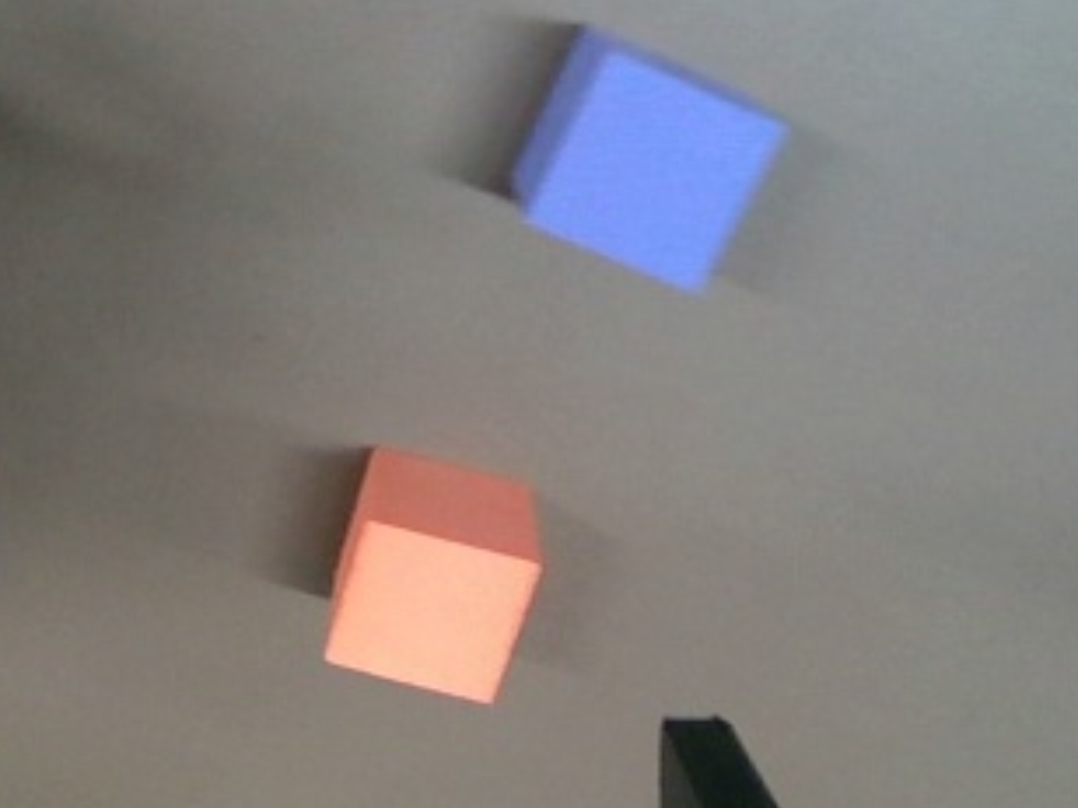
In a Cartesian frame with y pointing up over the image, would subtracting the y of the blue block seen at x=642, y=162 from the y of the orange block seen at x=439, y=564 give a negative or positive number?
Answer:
Negative
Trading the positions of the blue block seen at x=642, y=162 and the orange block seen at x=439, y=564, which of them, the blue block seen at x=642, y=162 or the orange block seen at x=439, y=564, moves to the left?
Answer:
The blue block
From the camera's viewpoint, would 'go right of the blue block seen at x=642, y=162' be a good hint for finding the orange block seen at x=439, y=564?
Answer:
No
